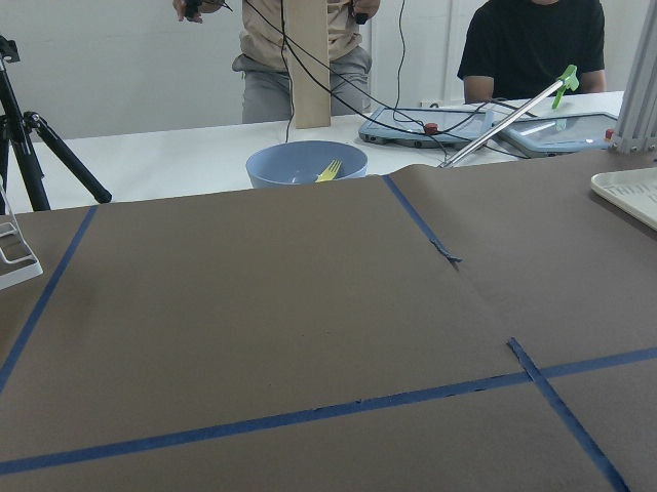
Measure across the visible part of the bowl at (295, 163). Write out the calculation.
Real span ≈ 19.6 cm
Edges: (246, 168), (366, 156)
Span in the image = √((366 − 246)² + (168 − 156)²) = 121 px
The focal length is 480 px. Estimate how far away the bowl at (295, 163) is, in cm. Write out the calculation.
Depth = focal length × real span / span in the image = 480 × 19.6 / 121 = 77.8 cm
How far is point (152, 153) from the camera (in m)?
1.102
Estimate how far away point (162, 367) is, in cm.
37.5
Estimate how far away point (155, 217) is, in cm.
59.7
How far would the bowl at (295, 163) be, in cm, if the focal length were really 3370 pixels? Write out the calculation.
Depth = focal length × real span / span in the image = 3370 × 19.6 / 121 = 545.9 cm
